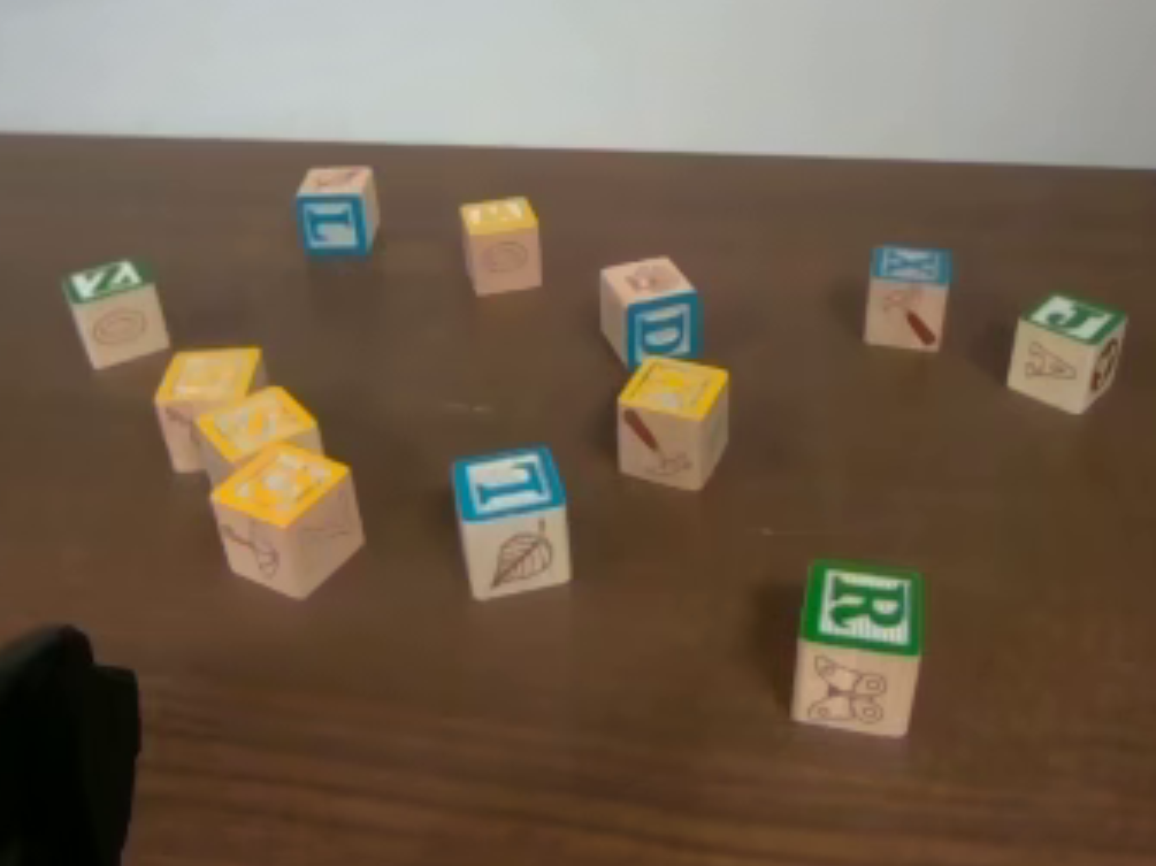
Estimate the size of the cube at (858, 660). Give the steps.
Actual span ~ 4.1 cm
Opposite edges: (850, 728), (870, 567)
Span in the image = sqrt((870 - 850)**2 + (728 - 567)**2) = 162 px
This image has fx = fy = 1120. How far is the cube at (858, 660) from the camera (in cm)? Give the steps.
Distance = focal length * actual span / span in the image = 1120 * 4.1 / 162 = 28.3 cm
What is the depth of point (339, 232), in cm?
52.4
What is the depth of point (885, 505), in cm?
37.1
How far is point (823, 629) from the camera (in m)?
0.283
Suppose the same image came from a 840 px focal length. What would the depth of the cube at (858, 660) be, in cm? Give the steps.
Distance = focal length * actual span / span in the image = 840 * 4.1 / 162 = 21.3 cm
